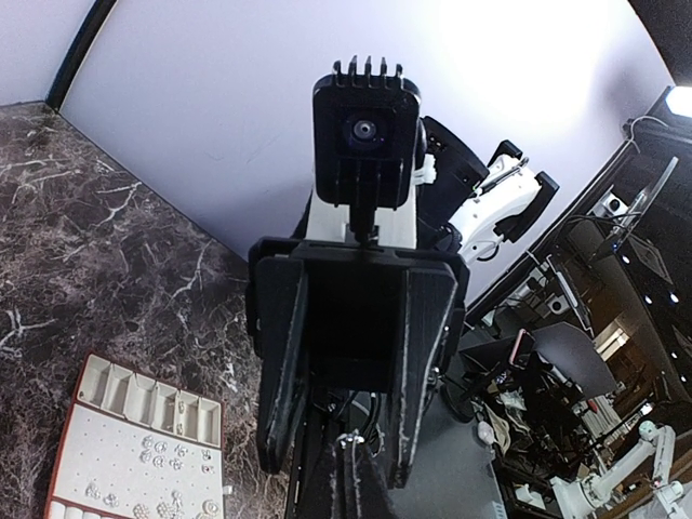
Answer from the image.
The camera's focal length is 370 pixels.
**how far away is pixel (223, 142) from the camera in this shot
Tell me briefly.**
Pixel (223, 142) lies at roughly 0.648 m from the camera.

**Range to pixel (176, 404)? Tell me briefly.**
From the lens, pixel (176, 404) is about 0.325 m away.

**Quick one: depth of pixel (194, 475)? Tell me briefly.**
The camera is separated from pixel (194, 475) by 0.279 m.

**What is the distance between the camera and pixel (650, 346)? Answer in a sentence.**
The distance from the camera to pixel (650, 346) comes out to 4.205 m.

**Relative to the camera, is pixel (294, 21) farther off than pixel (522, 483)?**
no

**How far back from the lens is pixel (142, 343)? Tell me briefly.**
The photo places pixel (142, 343) at a depth of 0.375 m.

